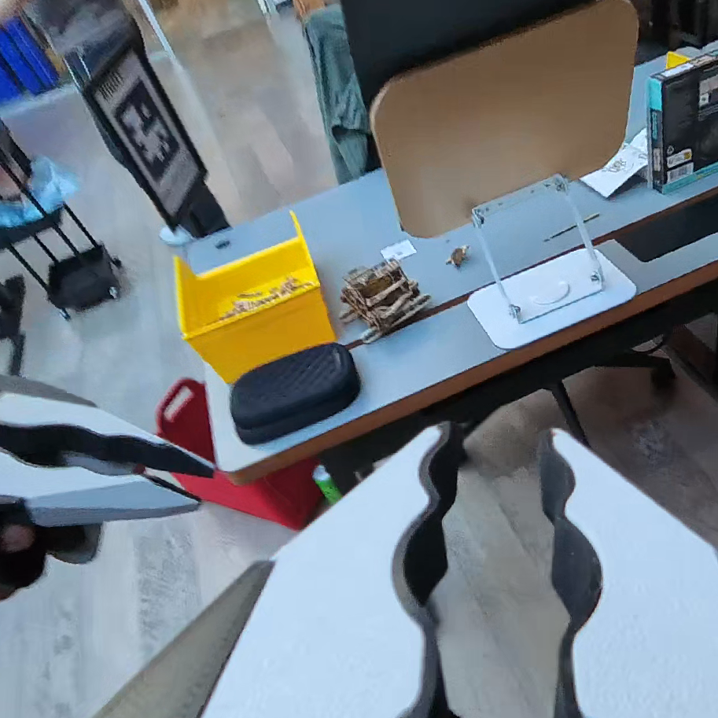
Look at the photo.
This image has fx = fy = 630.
1. how far away is point column 683, row 475 from the camera in this shot
In feet, please.
Estimated at 4.8 ft.
2. Straight-line distance, point column 683, row 31 to point column 624, row 458? In feet, please.
Estimated: 10.3 ft.
3. How far does the camera sit from point column 506, row 598? In feet, please.
That's 4.5 ft.
